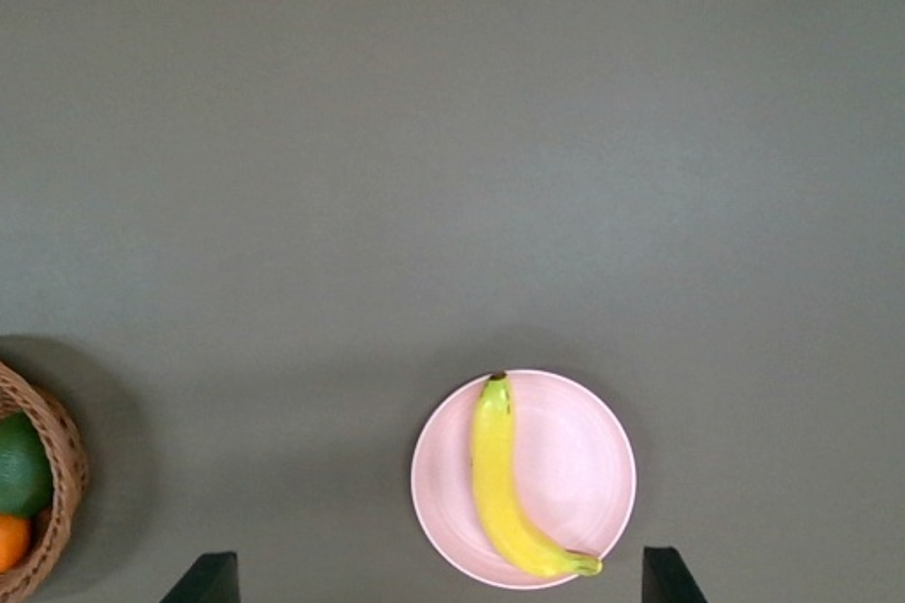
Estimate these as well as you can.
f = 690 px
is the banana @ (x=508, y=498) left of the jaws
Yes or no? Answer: No.
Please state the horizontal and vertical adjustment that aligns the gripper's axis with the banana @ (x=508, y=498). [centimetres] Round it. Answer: right by 3 / down by 15
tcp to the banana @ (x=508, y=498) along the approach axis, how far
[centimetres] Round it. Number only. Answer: 42
